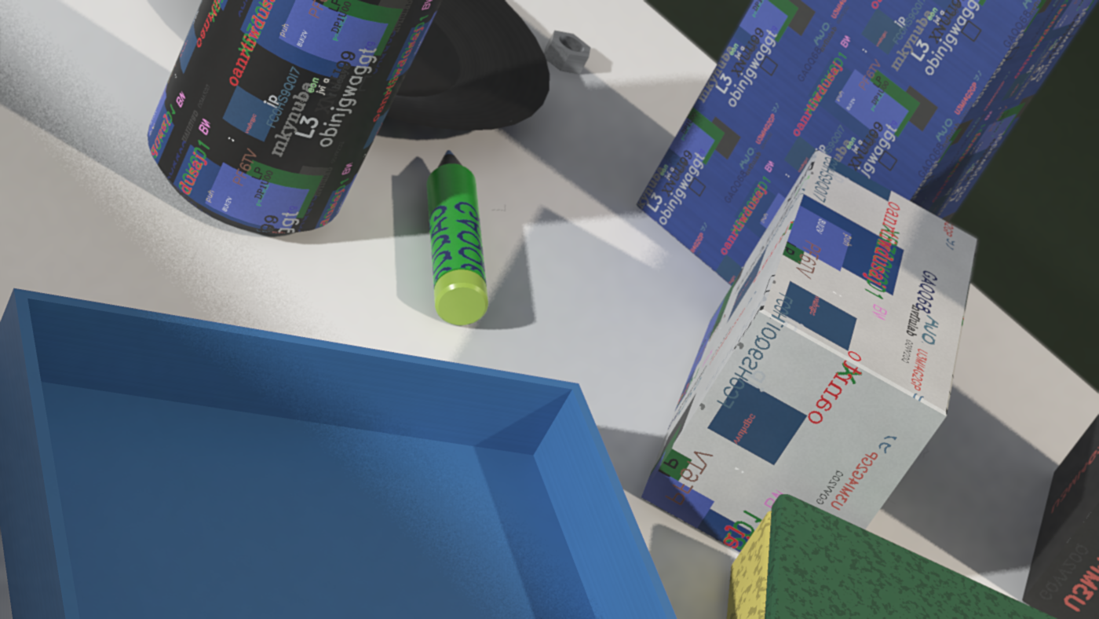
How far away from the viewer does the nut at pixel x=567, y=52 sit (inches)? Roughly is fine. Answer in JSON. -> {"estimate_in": 34}
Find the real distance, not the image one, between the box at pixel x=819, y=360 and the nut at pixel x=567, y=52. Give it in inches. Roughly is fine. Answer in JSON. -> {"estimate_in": 11}
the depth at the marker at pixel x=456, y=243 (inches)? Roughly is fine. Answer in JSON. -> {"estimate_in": 28}
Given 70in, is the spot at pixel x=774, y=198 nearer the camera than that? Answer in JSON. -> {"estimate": true}
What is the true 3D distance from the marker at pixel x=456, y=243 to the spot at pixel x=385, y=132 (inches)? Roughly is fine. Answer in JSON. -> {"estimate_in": 3}
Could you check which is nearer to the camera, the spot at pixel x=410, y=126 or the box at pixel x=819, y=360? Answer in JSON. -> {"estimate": "box at pixel x=819, y=360"}
